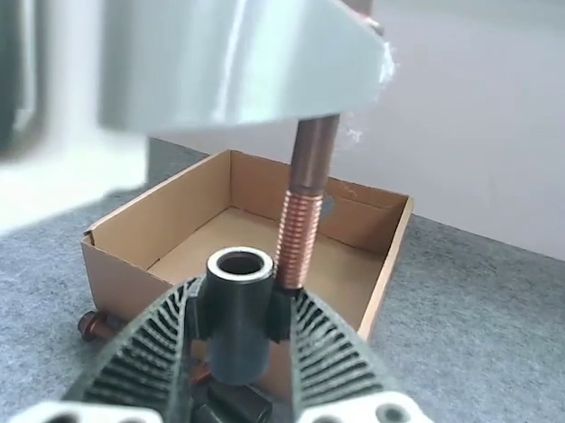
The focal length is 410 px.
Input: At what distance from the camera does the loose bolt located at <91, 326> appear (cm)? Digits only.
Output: 26.6
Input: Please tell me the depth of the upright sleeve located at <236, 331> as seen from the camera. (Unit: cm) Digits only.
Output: 11.3
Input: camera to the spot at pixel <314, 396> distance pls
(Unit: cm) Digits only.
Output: 8.1
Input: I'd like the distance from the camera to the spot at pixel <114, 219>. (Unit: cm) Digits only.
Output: 27.8
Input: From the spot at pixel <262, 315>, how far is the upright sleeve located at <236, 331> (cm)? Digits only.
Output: 0.8
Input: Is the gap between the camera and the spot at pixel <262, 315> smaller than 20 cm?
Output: Yes
